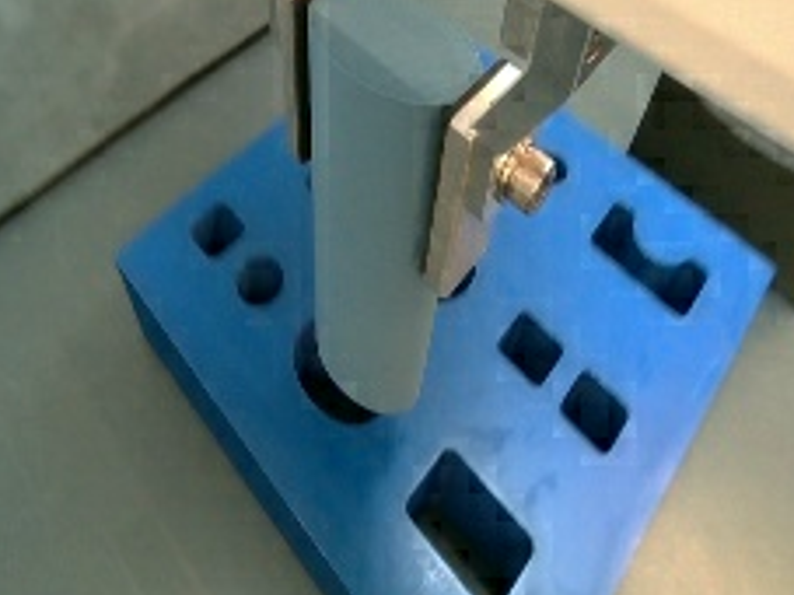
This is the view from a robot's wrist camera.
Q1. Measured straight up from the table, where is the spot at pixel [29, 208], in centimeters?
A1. 0.0 centimetres

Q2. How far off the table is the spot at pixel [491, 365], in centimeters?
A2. 4.9 centimetres

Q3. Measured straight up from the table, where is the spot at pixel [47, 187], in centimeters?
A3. 0.0 centimetres

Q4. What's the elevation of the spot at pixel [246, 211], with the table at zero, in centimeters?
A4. 4.9 centimetres

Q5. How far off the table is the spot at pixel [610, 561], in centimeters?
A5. 4.9 centimetres

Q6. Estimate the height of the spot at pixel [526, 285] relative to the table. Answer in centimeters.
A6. 4.9 centimetres

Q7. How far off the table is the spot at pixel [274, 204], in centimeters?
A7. 4.9 centimetres

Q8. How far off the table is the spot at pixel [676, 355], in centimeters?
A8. 4.9 centimetres

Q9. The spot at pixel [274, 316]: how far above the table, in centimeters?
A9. 4.8 centimetres

